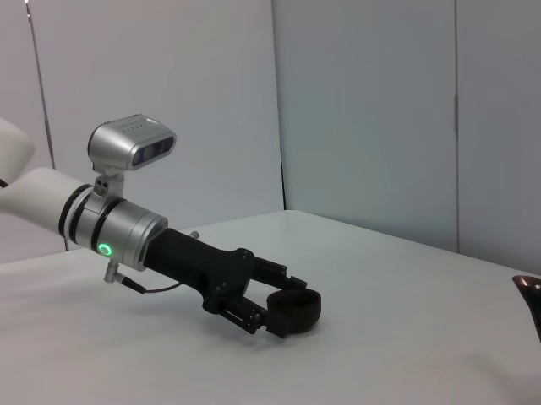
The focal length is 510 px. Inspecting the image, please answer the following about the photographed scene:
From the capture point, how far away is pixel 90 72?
79.6 cm

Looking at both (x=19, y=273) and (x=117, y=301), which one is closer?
(x=117, y=301)

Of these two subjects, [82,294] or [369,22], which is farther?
[369,22]

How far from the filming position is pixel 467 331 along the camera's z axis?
460 mm

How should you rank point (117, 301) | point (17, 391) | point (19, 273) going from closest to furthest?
point (17, 391), point (117, 301), point (19, 273)

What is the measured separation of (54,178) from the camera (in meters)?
0.477

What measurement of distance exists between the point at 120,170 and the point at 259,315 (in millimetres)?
175

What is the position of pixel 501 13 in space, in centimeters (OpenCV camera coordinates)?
(25.3, -21.4, 57.9)

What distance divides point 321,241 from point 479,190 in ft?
0.775

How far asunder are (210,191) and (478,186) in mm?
468

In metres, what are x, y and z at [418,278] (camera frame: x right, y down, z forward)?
(0.164, 0.087, 0.595)

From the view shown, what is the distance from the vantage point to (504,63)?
1.924 ft

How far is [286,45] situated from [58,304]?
0.586m

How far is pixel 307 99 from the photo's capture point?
903mm

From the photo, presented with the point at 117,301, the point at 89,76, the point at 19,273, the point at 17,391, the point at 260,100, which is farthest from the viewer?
the point at 260,100

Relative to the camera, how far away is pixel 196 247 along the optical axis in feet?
1.537

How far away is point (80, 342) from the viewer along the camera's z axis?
48.7 centimetres

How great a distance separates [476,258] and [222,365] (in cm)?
37.0

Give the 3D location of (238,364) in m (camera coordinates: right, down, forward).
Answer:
(-0.031, 0.134, 0.425)

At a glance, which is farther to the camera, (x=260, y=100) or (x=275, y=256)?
(x=260, y=100)

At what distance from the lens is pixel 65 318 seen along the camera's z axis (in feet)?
1.800

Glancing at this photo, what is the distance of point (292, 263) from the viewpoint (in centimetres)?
67.9

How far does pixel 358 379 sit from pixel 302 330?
0.088 m
